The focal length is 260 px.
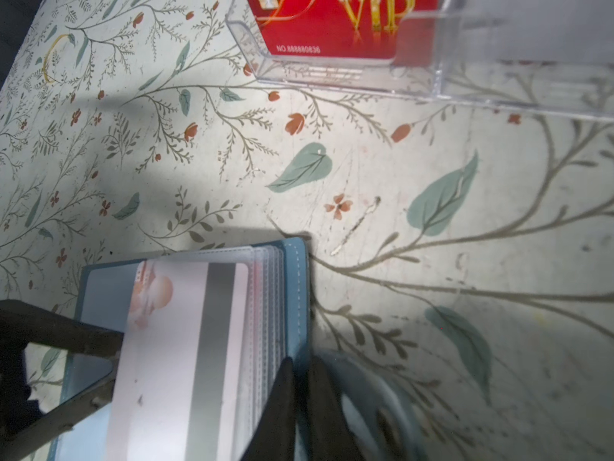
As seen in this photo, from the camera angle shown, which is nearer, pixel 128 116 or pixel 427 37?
pixel 427 37

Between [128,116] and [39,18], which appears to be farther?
[39,18]

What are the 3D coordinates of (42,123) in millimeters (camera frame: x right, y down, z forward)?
(-291, -110, 277)

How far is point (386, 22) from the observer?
0.322ft

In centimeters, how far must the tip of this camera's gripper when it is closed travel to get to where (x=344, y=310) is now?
2.6

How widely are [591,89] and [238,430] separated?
157 millimetres

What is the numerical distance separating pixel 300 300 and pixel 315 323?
1.1cm

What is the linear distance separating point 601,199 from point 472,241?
35mm

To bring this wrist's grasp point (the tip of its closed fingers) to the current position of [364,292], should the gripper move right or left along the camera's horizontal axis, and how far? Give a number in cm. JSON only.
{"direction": "right", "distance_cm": 2.4}

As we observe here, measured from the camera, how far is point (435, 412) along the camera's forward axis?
0.082m

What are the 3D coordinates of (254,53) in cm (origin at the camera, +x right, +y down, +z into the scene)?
(-3.2, -9.9, 15.2)

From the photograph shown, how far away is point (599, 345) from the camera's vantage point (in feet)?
0.231

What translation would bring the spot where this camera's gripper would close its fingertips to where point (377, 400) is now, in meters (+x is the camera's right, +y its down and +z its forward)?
(0.025, 0.004, -0.009)

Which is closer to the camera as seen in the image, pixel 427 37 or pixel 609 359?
pixel 609 359

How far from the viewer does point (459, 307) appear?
0.085 metres

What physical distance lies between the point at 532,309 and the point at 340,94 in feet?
0.353

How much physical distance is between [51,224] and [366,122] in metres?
0.265

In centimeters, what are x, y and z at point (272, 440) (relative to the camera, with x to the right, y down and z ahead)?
(-0.8, 4.6, 6.1)

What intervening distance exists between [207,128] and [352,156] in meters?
0.097

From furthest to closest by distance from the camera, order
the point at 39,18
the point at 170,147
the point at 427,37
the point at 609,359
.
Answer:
the point at 39,18 > the point at 170,147 > the point at 427,37 > the point at 609,359

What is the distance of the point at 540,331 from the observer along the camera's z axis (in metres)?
0.076

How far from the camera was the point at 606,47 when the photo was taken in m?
0.076

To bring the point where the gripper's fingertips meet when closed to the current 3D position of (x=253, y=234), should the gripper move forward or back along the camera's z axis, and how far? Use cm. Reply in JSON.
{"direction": "forward", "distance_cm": 3.1}

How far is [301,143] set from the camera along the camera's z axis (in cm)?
12.6

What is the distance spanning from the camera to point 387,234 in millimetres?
100

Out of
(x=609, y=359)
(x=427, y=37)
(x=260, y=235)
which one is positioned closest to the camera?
(x=609, y=359)

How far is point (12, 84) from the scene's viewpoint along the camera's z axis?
362 millimetres
